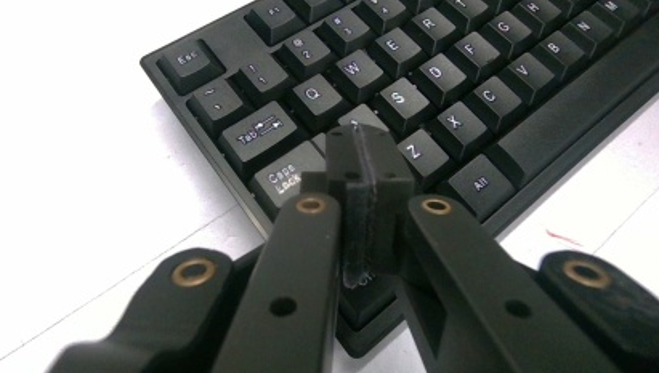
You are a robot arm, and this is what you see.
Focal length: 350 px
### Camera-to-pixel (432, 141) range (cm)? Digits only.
11.6

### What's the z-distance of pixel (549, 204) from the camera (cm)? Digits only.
12.9

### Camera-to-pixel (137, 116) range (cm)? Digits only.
13.6

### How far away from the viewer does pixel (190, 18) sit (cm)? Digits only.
15.6

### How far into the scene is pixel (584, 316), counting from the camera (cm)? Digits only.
5.1

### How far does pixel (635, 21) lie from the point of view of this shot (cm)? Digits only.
14.5

